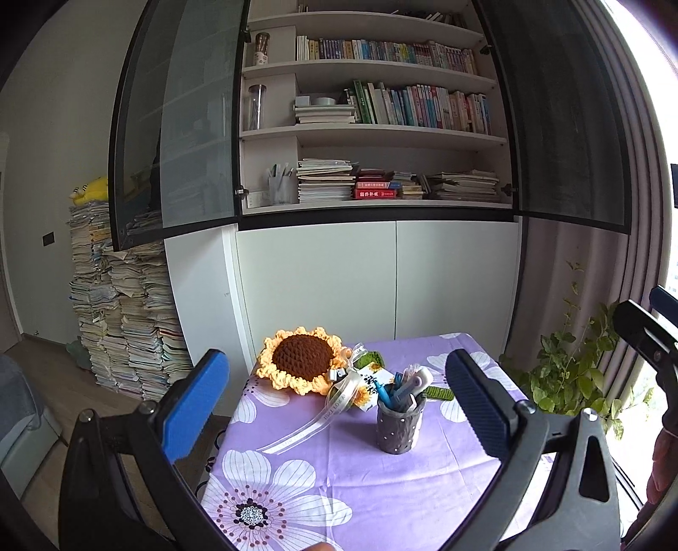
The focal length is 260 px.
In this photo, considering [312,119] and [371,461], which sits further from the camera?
[312,119]

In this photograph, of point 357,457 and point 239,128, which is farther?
point 239,128

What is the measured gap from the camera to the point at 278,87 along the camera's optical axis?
0.74 m

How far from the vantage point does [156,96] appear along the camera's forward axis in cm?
33.6

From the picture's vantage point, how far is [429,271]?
863 mm

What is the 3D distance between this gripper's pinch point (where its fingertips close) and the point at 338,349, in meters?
0.46

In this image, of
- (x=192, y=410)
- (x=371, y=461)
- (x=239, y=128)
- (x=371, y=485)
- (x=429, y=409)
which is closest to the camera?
(x=192, y=410)

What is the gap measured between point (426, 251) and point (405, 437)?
2.106 feet

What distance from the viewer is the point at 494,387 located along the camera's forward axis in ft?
0.25

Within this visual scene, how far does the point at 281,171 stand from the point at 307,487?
83.7 centimetres

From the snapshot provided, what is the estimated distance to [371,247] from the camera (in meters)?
0.83

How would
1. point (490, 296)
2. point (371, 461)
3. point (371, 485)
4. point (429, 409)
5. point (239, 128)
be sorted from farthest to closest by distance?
point (490, 296), point (239, 128), point (429, 409), point (371, 461), point (371, 485)

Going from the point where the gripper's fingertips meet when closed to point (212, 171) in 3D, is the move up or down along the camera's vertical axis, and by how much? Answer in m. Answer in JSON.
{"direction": "up", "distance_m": 0.339}

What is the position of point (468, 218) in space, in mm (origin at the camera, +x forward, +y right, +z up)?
(839, 458, 212)

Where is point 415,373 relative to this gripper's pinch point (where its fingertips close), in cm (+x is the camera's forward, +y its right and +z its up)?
(19.6, 10.2, -9.7)

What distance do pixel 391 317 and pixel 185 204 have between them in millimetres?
735

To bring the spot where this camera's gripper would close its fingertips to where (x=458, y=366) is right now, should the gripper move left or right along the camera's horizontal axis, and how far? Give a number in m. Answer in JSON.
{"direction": "right", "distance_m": 0.049}

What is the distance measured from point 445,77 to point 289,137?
0.67 metres

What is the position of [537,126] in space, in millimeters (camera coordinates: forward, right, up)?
(616, 712, 546)

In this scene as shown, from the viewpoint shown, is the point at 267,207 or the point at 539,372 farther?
the point at 267,207

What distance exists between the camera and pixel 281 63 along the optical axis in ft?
2.20

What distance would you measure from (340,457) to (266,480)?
0.399ft

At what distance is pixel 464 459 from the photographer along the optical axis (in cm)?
29.7

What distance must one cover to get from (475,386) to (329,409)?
0.40 m

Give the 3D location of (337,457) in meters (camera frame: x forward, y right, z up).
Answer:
(0.338, -0.006, -0.283)

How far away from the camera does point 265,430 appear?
39.2 cm

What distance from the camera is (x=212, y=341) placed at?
2.694 ft
